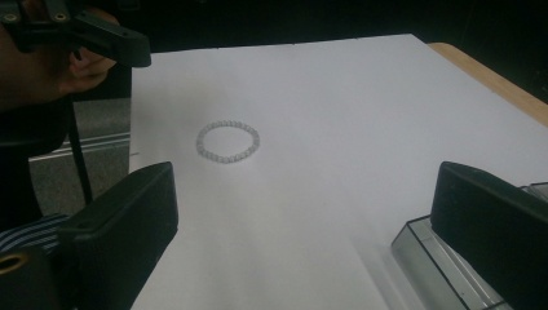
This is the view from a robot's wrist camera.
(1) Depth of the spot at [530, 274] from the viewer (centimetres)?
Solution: 6.4
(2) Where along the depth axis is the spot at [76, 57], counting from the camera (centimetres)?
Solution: 24.4
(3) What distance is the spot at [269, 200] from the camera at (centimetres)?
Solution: 25.7
